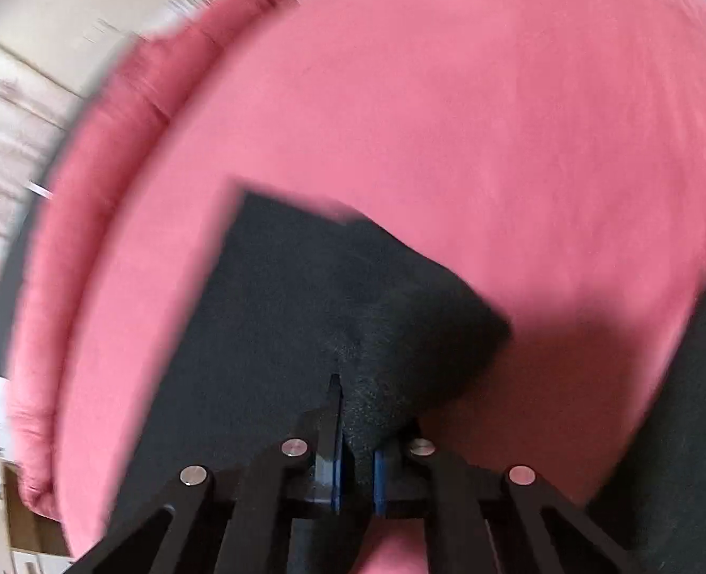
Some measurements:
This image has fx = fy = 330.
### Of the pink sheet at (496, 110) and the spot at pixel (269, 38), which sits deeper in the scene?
the spot at pixel (269, 38)

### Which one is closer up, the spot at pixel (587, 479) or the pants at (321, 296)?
the spot at pixel (587, 479)

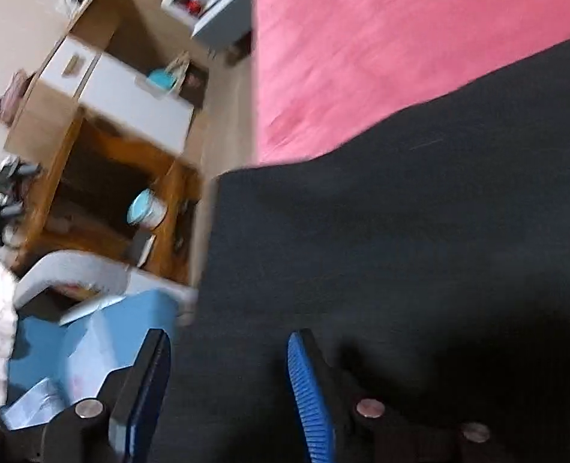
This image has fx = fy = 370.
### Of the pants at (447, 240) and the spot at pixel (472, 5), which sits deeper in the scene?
the spot at pixel (472, 5)

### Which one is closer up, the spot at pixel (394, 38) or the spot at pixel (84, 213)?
the spot at pixel (394, 38)

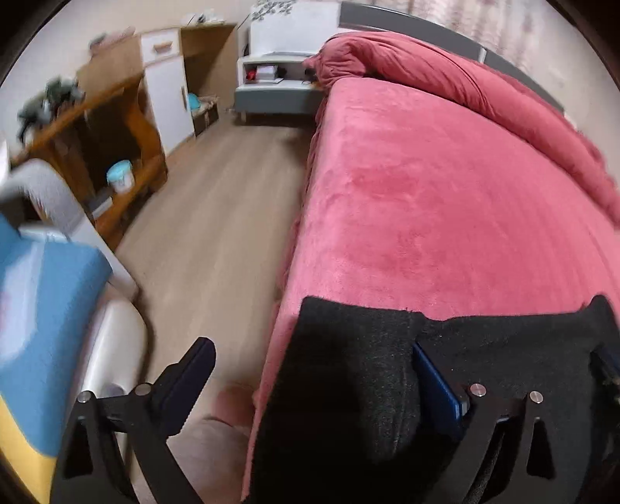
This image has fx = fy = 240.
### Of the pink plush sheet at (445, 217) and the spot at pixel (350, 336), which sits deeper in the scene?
the pink plush sheet at (445, 217)

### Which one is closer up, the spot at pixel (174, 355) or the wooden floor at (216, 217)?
the spot at pixel (174, 355)

